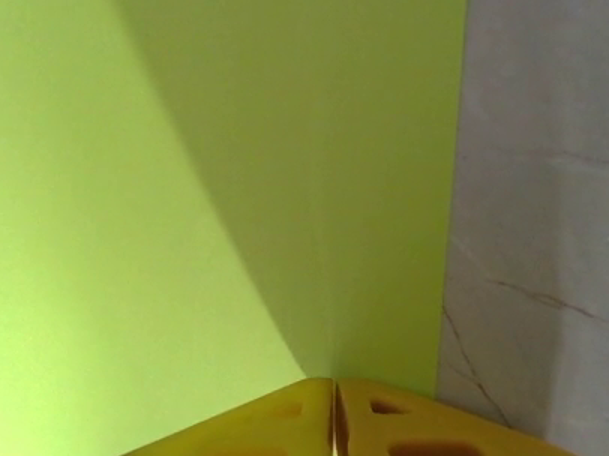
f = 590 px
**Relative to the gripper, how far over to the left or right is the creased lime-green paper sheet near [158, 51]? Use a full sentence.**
The side-to-side move that centers the gripper on the creased lime-green paper sheet is 2.5 centimeters to the left.

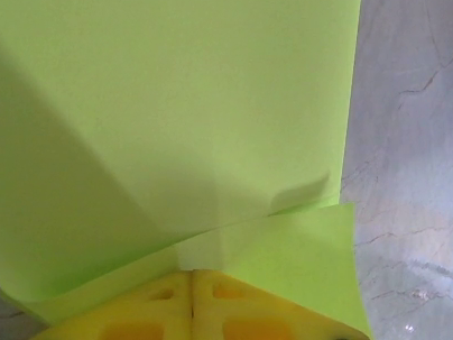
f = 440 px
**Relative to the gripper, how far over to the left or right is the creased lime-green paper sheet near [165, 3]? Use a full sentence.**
The side-to-side move that centers the gripper on the creased lime-green paper sheet near [165, 3] is 0.5 centimeters to the left.

